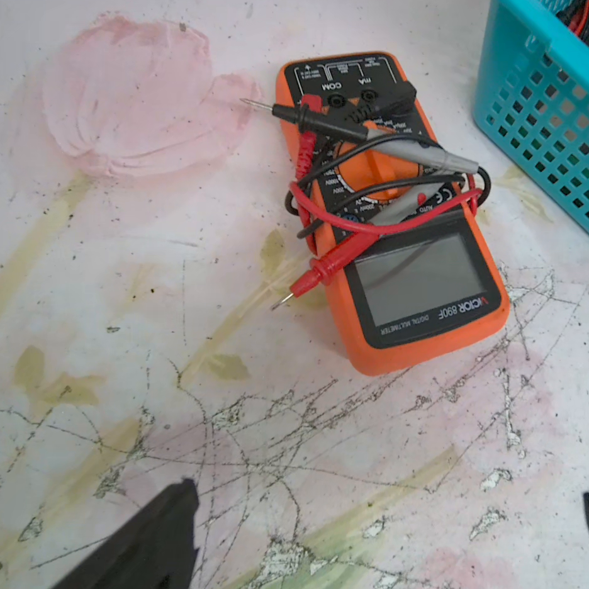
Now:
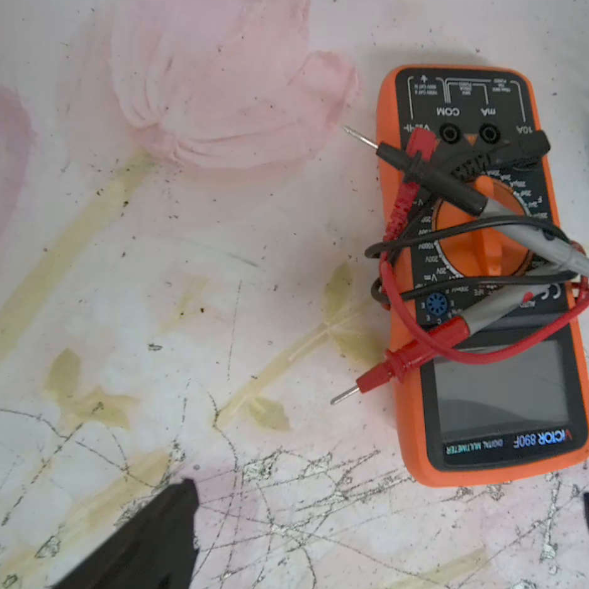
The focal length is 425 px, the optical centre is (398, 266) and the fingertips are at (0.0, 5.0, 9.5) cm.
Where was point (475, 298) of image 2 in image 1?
[379, 210]
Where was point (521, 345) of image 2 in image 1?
[417, 224]
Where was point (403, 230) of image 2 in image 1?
[310, 173]
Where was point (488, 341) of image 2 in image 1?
[399, 243]
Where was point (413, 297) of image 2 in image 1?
[327, 217]
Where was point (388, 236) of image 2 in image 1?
[298, 179]
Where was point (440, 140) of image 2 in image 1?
[328, 107]
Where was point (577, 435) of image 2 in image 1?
[492, 300]
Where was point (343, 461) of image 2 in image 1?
[305, 395]
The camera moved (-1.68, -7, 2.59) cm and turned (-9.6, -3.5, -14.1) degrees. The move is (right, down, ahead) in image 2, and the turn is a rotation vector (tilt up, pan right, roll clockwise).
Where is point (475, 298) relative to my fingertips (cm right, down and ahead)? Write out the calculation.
Match in image 1: (379, 210)
Lens distortion: small
Corrected for the turn = (379, 210) rotated by (9.6, 3.5, 14.1) degrees = (428, 136)
Parallax in y = 136 - 298 = -162 px
Pixels from centre = 136 - 266 = -130 px
Depth = (focal length * move down - pixels from centre * move ahead) / parallax = (425 * (-7) - (-130) * 2.59) / (-162) = (-2975 - (-336.7)) / (-162) = -2638.3 / (-162) = 16.3 cm
Right of the camera = (x - centre x) * depth / focal length = (475 - 398) * 16.3 / 425 = 3.0 cm
Down from the camera = (y - centre y) * depth / focal length = (298 - 266) * 16.3 / 425 = 1.2 cm
Offset = (right, down, depth) - fingertips = (3.0, 1.2, 16.3) - (0.0, 5.0, 9.5) = (3.0, -3.8, 6.8) cm
Between the fingers? no
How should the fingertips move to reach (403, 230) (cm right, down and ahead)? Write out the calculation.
Match in image 1: (310, 173)
Lens distortion: small
Corrected for the turn = (310, 173) rotated by (9.6, 3.5, 14.1) degrees = (368, 80)
Parallax in y = 80 - 230 = -150 px
Pixels from centre = 80 - 266 = -186 px
Depth = (focal length * move down - pixels from centre * move ahead) / parallax = (425 * (-7) - (-186) * 2.59) / (-150) = (-2975 - (-481.74)) / (-150) = -2493.26 / (-150) = 16.6 cm
Right of the camera = (x - centre x) * depth / focal length = (403 - 398) * 16.6 / 425 = 0.2 cm
Down from the camera = (y - centre y) * depth / focal length = (230 - 266) * 16.6 / 425 = -1.4 cm
Offset = (right, down, depth) - fingertips = (0.2, -1.4, 16.6) - (0.0, 5.0, 9.5) = (0.2, -6.4, 7.1) cm
Between the fingers? no
